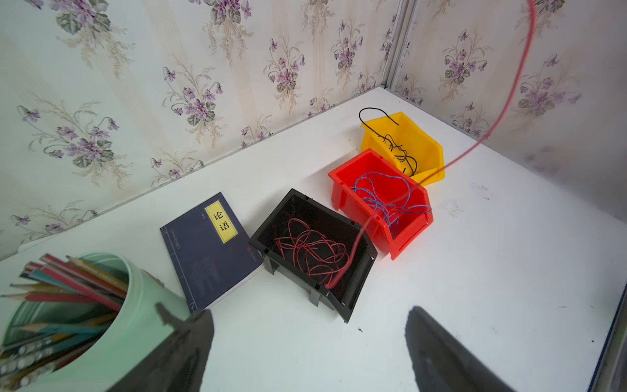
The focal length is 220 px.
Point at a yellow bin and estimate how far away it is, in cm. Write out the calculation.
Pixel: (423, 149)
Edge pixels: (365, 122), (443, 166)
Size in pixels = √((443 - 365)² + (166 - 122)²) = 90 px
True size ≈ 19.3 cm
Distance = focal length × true size / size in pixels = 220 × 19.3 / 90 = 47.2 cm
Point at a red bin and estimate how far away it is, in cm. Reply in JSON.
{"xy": [390, 188], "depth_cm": 45.7}
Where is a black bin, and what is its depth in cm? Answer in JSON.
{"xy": [297, 206], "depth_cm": 41.4}
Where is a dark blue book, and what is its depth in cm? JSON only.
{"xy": [214, 257], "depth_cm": 39.2}
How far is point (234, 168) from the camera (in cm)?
53.5
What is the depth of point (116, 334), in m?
0.204
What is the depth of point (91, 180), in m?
0.439
